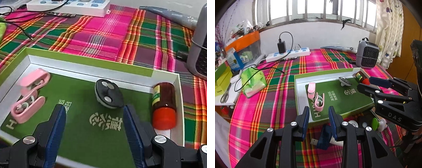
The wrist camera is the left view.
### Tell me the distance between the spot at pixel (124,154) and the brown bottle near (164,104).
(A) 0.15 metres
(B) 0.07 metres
(B)

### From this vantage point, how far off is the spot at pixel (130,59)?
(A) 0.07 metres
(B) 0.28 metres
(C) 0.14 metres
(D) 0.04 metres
(B)

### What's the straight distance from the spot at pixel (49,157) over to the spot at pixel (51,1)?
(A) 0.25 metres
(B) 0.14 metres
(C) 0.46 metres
(C)

